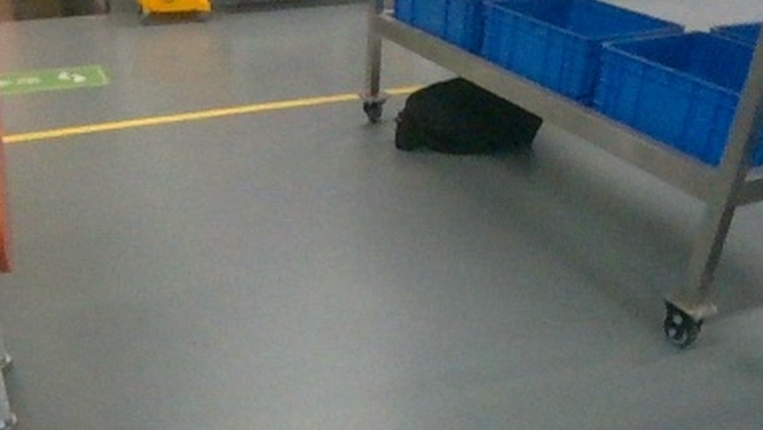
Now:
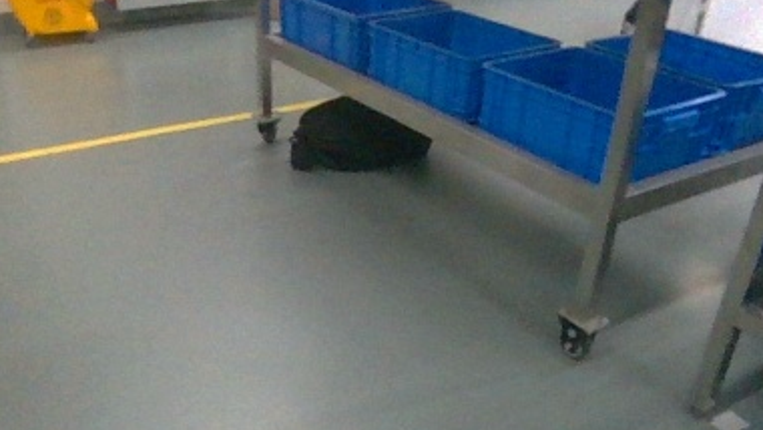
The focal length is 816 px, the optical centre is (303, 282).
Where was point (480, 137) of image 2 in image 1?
[595, 118]
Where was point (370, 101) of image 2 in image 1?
[482, 81]
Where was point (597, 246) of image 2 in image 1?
[711, 231]
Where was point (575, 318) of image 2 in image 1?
[682, 303]
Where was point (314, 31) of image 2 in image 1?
[428, 10]
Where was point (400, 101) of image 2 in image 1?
[512, 81]
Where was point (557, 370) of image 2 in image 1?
[659, 356]
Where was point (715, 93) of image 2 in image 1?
out of view
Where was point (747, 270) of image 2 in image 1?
out of view
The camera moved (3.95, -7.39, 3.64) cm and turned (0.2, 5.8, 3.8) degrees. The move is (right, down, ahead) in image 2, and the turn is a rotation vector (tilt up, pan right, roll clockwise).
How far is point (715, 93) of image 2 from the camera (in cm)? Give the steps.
Same point in image 1: out of view, so can't triangulate
Depth ≈ 173.9 cm
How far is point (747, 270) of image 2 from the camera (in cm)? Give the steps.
Same point in image 1: out of view, so can't triangulate
Depth ≈ 146.1 cm
